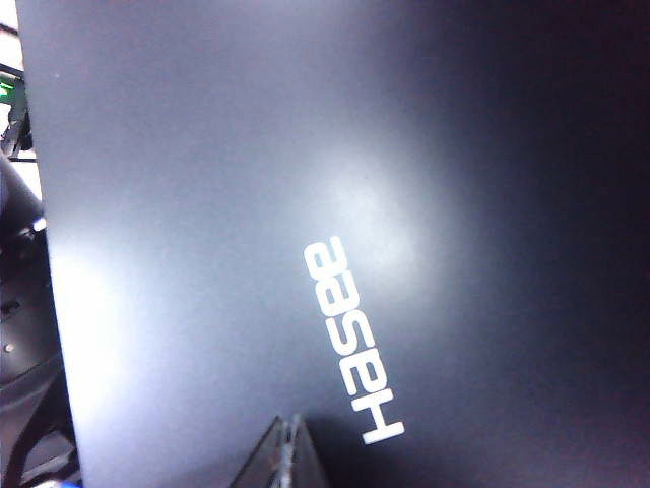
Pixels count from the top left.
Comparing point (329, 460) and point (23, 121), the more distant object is point (23, 121).
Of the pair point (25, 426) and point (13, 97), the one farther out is point (13, 97).
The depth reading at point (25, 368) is 7.0in.
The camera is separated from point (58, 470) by 7.5in.
